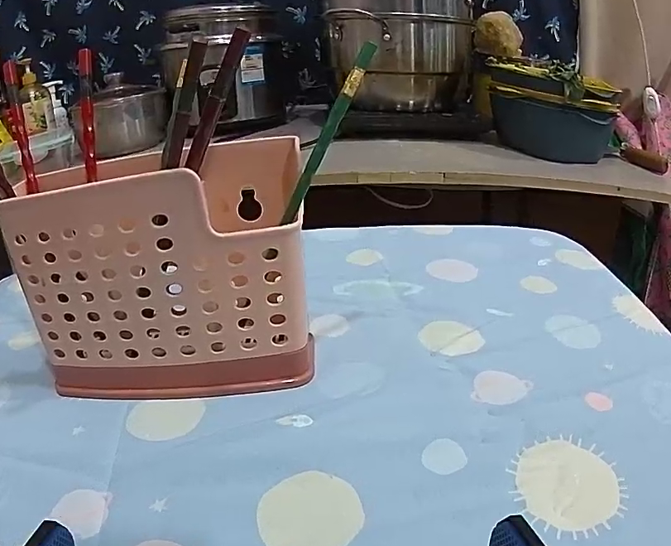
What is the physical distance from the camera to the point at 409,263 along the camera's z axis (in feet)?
1.56

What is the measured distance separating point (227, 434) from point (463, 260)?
29.4 centimetres

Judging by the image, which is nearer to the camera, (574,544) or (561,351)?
(574,544)

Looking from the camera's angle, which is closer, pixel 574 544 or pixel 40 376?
pixel 574 544

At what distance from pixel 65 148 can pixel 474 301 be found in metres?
0.72

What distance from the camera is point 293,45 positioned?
1.14 metres

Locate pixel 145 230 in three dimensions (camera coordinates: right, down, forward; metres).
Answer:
(-0.102, -0.026, 0.267)

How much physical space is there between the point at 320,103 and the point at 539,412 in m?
1.09

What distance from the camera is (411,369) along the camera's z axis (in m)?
0.33

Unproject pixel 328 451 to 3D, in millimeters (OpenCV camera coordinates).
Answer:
(-3, 96, 265)

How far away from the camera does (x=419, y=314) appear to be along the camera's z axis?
1.289ft

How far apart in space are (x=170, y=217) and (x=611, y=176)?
730mm

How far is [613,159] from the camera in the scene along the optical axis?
2.849 feet

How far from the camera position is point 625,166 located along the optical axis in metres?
0.84

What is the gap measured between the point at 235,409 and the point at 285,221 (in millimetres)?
117

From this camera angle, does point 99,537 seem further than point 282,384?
No

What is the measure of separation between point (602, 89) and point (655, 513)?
0.71 meters

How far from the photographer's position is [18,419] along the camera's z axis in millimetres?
291

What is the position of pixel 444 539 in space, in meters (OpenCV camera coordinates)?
(0.054, 0.120, 0.211)

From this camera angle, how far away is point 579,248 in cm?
52.8

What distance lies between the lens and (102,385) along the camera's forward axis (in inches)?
12.35

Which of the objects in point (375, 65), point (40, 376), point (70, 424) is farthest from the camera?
point (375, 65)

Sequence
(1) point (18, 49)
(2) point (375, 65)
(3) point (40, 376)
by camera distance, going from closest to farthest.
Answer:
(3) point (40, 376) → (2) point (375, 65) → (1) point (18, 49)
